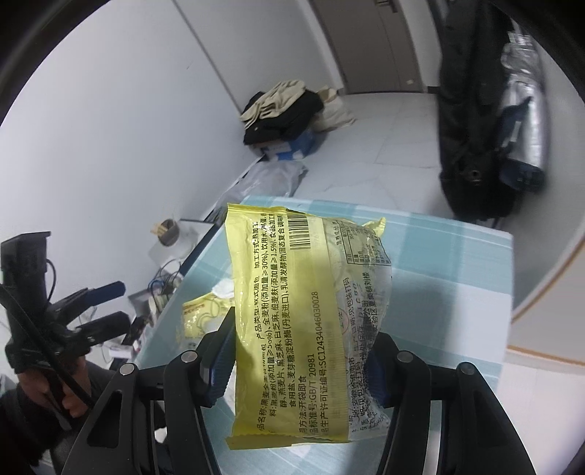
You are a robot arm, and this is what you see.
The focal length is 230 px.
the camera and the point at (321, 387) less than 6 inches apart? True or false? true
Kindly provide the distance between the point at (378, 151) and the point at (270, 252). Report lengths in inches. I get 47.1 inches.
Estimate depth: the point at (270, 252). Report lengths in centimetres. The depth is 10.6 centimetres.
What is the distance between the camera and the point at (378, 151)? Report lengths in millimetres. I'd say 1070 millimetres.
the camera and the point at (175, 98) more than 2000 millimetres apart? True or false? false
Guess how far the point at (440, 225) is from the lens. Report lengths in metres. Somewhere near 0.219 metres.
